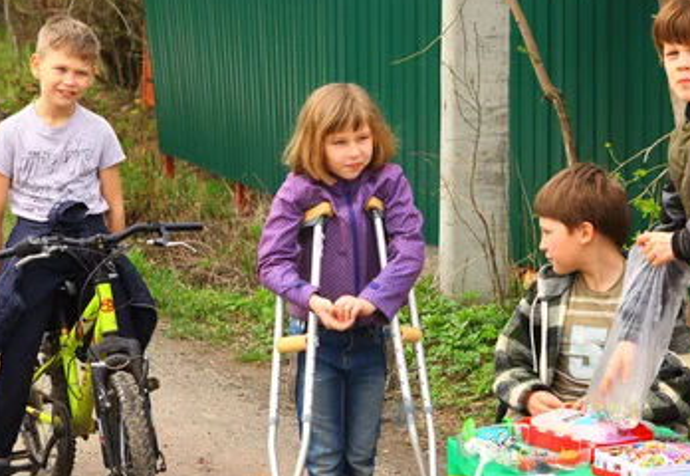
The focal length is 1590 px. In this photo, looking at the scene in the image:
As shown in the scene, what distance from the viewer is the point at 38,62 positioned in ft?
18.9

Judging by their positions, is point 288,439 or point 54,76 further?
point 288,439

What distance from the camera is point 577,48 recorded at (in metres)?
7.99

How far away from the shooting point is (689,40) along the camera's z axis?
4.32 meters

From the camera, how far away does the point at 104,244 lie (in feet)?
18.3

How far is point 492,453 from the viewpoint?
4373mm

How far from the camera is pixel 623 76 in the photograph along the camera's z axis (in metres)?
7.67

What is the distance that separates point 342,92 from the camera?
5.07 m

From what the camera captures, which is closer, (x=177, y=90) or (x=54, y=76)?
(x=54, y=76)

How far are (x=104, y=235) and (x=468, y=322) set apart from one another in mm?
2924

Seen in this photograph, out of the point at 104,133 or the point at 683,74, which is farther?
the point at 104,133

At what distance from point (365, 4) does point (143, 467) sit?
535 centimetres

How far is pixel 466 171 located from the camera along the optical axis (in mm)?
8438

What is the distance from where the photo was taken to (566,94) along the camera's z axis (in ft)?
26.7

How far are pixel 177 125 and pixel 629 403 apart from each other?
967cm

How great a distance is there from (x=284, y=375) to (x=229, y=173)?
15.3 ft

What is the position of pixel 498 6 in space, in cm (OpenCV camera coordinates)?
(80, -121, 833)

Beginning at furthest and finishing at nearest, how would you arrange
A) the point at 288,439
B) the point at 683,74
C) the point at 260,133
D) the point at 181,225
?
the point at 260,133 > the point at 288,439 > the point at 181,225 > the point at 683,74

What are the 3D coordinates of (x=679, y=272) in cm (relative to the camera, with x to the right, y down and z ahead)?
(95, 10, 455)

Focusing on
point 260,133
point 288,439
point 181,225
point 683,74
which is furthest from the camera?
point 260,133

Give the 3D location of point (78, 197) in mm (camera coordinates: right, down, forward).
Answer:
(-991, -151, 5872)

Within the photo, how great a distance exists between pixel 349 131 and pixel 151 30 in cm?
957

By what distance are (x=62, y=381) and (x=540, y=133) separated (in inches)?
135
